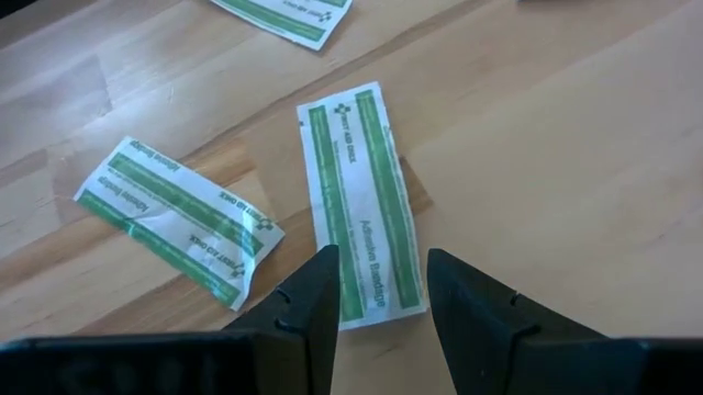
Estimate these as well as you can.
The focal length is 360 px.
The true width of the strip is 3.5 centimeters.
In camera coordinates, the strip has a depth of 12.8 centimeters.
